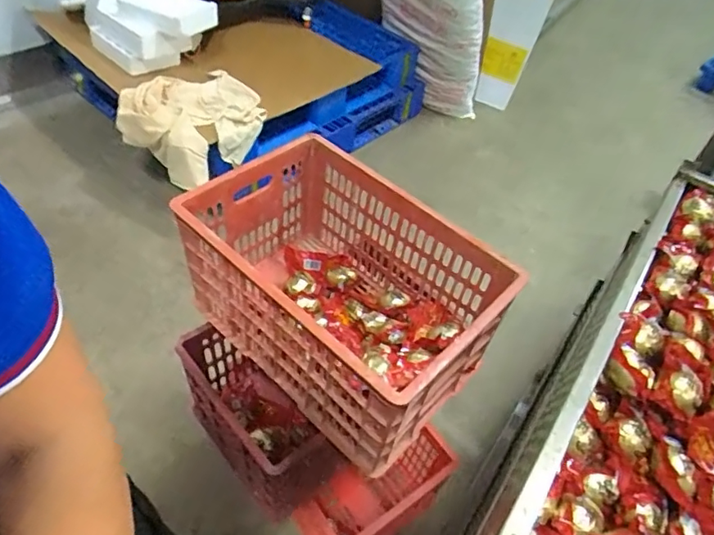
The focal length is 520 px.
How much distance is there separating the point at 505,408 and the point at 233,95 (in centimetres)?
133.1

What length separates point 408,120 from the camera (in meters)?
2.463

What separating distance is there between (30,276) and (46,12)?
2.052 meters

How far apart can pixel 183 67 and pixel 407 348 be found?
1.425 m

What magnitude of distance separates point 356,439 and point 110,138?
5.752ft

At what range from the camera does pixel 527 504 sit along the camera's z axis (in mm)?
449

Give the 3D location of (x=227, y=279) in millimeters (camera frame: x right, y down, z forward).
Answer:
(-196, 18, 781)

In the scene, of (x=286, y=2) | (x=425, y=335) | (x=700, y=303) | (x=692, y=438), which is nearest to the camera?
(x=692, y=438)

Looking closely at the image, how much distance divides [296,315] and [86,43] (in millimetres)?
1636

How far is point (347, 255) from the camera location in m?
1.027

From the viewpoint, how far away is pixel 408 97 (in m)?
2.380

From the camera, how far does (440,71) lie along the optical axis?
2.359m

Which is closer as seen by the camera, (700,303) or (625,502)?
(625,502)

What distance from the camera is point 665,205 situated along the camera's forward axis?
2.673 ft

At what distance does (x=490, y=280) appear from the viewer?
801 mm

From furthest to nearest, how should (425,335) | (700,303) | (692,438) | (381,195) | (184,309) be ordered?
(184,309) > (381,195) > (425,335) > (700,303) > (692,438)

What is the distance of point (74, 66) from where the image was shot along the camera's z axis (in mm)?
1915

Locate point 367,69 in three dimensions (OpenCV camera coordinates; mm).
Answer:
(44, -852, 2225)

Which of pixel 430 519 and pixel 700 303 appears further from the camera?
pixel 430 519

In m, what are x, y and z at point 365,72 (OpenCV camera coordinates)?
(0.037, -0.848, 2.252)

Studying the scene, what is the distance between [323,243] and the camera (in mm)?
1045

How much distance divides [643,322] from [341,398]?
1.289 ft

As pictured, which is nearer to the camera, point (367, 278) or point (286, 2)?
point (367, 278)
